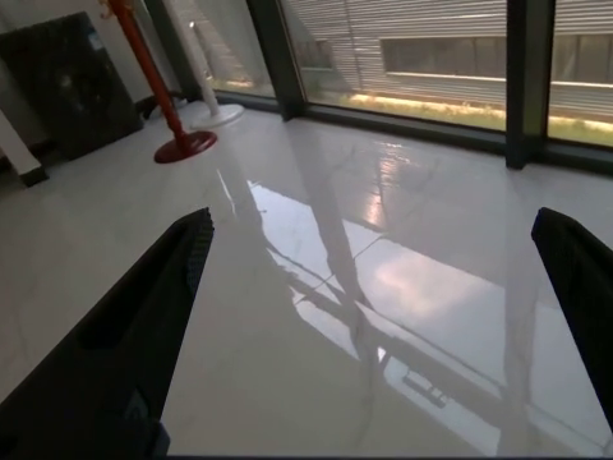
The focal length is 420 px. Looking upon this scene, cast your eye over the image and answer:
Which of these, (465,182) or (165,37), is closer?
(465,182)

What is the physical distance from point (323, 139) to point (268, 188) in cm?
32.1

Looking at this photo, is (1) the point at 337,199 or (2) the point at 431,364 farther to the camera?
(1) the point at 337,199

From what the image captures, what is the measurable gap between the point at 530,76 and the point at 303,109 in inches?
39.14

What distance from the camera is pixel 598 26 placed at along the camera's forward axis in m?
0.909

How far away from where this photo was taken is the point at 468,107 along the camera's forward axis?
1.303 m

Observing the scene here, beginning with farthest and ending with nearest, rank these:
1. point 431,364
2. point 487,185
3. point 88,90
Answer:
point 88,90
point 487,185
point 431,364

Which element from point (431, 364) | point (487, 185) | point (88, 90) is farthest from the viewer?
point (88, 90)

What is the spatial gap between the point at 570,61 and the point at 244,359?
1045 millimetres

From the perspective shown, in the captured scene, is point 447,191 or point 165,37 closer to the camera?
point 447,191

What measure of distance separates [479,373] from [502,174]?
619mm

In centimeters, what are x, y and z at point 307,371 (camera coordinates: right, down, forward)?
(0.3, 25.9, 76.7)

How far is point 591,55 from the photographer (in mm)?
953

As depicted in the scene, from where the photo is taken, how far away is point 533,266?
814mm

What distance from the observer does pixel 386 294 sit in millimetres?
867

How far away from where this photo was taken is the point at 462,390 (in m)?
0.651

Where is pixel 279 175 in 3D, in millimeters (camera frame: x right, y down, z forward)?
(-90, -186, 1446)

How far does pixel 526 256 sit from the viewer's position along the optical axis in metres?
0.839

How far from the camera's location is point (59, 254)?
143.4cm

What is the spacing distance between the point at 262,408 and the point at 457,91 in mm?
1095

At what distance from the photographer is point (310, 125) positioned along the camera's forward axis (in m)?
1.694

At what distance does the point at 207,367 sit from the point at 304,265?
0.320 metres

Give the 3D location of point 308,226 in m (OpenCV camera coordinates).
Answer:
(0.008, -0.009, 1.146)
